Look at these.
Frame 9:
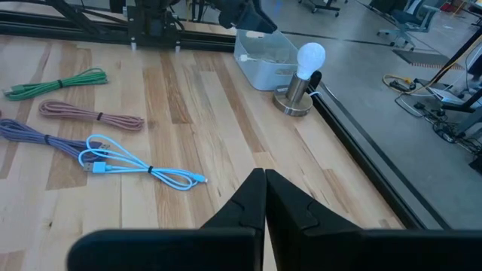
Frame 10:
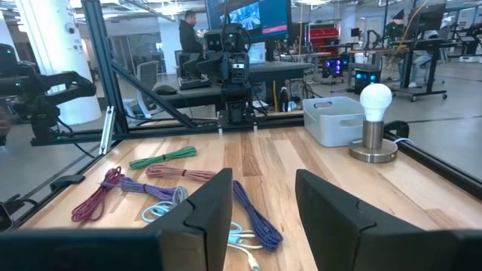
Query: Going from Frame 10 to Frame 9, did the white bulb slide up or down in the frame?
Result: Up
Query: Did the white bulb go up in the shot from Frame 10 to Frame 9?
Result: Yes
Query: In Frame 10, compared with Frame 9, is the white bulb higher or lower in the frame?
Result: Lower
